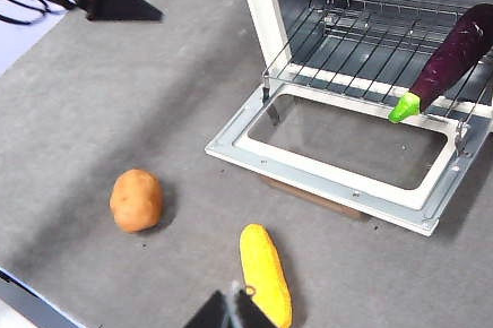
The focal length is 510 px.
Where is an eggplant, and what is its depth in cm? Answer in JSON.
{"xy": [452, 55], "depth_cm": 51.1}
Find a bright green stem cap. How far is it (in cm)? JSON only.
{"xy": [405, 109], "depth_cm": 51.7}
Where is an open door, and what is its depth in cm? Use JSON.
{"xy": [340, 154], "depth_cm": 63.1}
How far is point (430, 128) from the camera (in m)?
0.57
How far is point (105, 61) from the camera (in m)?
0.89
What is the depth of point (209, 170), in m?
0.68
